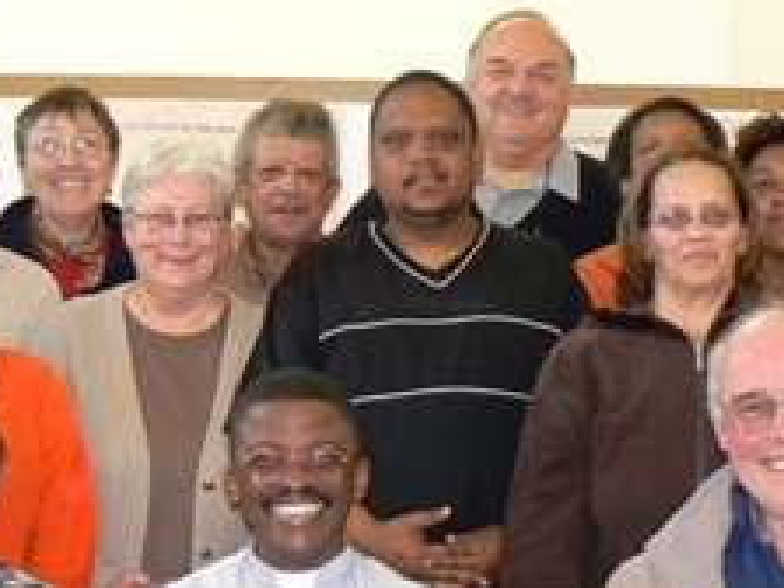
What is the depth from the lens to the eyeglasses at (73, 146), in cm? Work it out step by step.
Edges: (28, 146), (109, 147)
True size parallel to the image plane ≈ 14.3 cm
Apparent size = √((109 - 28)² + (147 - 146)²) = 81 px
Focal length ≈ 2330 px
Depth = focal length × true size / apparent size = 2330 × 14.3 / 81 = 411.3 cm
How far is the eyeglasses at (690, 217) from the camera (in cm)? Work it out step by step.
Edges: (647, 220), (744, 216)
True size parallel to the image plane ≈ 14.9 cm
Apparent size = √((744 - 647)² + (220 - 216)²) = 97 px
Depth = focal length × true size / apparent size = 2330 × 14.9 / 97 = 357.9 cm
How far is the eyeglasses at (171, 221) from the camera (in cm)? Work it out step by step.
Edges: (126, 221), (230, 223)
True size parallel to the image plane ≈ 17.1 cm
Apparent size = √((230 - 126)² + (223 - 221)²) = 104 px
Depth = focal length × true size / apparent size = 2330 × 17.1 / 104 = 383.1 cm
